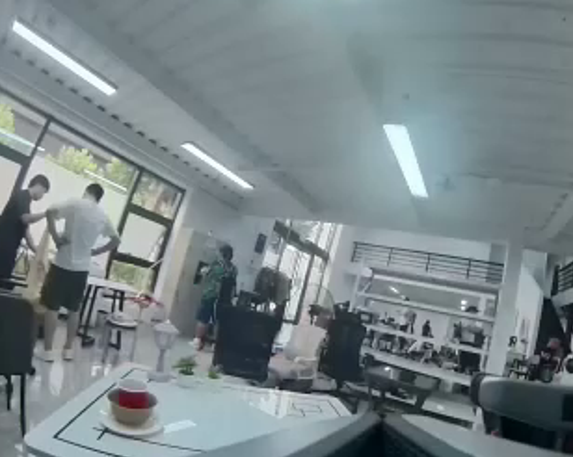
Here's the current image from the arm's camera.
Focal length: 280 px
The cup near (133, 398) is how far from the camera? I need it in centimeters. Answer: Around 54 cm.
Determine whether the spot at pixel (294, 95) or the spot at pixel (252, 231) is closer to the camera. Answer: The spot at pixel (294, 95).
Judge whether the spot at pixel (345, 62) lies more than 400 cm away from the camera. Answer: No.
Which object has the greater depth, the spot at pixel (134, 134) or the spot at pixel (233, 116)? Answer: The spot at pixel (134, 134).
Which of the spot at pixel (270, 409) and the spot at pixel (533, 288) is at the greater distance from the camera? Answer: The spot at pixel (533, 288).
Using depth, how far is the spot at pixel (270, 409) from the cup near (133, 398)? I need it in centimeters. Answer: Around 43 cm.
